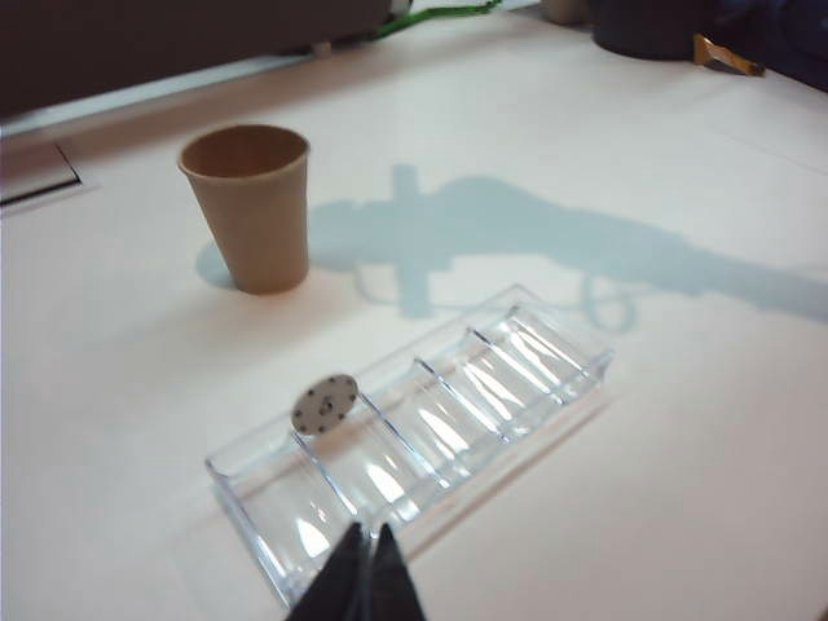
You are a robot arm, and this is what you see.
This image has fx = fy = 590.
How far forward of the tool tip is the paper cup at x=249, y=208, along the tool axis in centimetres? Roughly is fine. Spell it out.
Twenty-six centimetres

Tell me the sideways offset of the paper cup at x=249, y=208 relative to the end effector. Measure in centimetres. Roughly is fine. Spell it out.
Left nine centimetres

